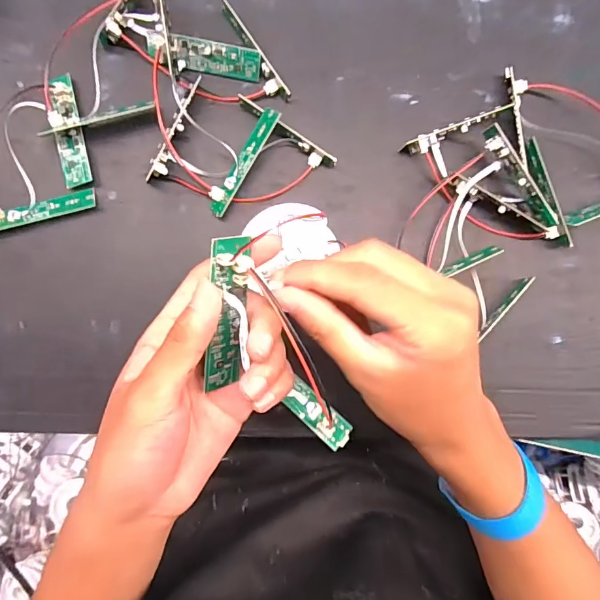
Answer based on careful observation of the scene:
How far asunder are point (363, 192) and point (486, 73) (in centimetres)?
13.2

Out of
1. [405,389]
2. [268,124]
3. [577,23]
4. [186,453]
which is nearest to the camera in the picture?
[405,389]

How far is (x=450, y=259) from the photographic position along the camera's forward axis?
0.325m

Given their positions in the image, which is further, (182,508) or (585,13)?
(585,13)

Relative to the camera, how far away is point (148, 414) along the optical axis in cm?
19.0

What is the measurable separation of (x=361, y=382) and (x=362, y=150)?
0.193 meters

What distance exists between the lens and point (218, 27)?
320mm

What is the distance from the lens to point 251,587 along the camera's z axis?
10.24 inches

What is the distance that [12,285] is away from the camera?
0.316 metres

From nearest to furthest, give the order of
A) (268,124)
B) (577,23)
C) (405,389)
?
(405,389), (268,124), (577,23)

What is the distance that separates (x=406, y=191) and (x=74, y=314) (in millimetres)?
264

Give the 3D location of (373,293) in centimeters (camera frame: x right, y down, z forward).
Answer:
(3.2, -0.3, 18.9)

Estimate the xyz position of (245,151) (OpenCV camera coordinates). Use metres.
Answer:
(-0.039, -0.106, 0.307)

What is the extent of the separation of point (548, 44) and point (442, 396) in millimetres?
300

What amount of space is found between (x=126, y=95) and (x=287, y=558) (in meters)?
0.345

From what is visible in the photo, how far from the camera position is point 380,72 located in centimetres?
32.8

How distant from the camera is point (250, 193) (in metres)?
0.324

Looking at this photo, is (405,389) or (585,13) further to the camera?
(585,13)

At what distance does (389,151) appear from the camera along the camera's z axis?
32.8 cm

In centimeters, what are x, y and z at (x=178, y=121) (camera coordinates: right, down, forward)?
(-8.6, -12.6, 30.2)

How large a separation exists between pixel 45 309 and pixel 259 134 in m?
0.204

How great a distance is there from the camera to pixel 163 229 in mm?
322

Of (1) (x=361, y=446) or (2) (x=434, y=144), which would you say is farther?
(1) (x=361, y=446)
